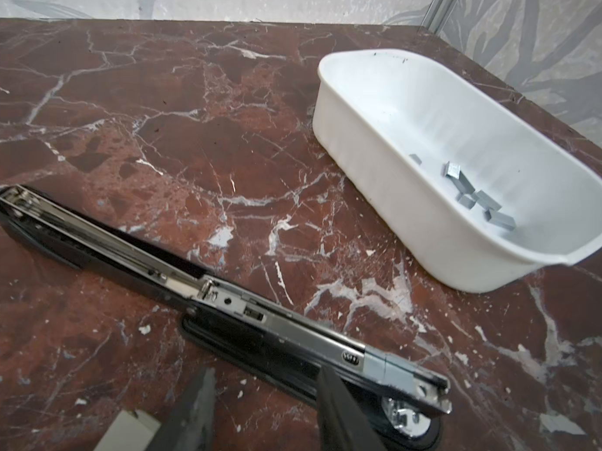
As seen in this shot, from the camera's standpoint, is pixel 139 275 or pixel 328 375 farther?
pixel 139 275

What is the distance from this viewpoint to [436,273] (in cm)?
23.5

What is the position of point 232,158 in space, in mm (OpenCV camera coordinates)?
(-66, -58, 267)

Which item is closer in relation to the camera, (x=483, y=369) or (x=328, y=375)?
(x=328, y=375)

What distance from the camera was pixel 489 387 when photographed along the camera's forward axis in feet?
0.683

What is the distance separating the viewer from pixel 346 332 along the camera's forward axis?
0.201 meters

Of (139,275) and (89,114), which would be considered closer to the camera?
(139,275)

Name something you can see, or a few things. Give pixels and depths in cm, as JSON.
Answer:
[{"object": "stapler", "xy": [232, 313], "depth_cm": 15.5}, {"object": "white plastic tray", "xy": [368, 146], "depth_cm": 24.4}, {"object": "loose staples", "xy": [481, 198], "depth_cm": 31.2}]

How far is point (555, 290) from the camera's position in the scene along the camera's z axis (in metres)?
0.276

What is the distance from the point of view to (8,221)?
0.505ft

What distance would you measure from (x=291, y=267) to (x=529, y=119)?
46.3 centimetres

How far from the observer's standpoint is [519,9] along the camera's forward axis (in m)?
0.575

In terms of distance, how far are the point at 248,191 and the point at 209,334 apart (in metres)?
0.121

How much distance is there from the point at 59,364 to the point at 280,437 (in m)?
0.122

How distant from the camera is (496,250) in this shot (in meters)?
0.192

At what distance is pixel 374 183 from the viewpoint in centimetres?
25.4

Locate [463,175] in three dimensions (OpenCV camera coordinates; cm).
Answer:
(16.6, -4.9, 32.7)

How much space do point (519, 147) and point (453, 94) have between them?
0.081 metres
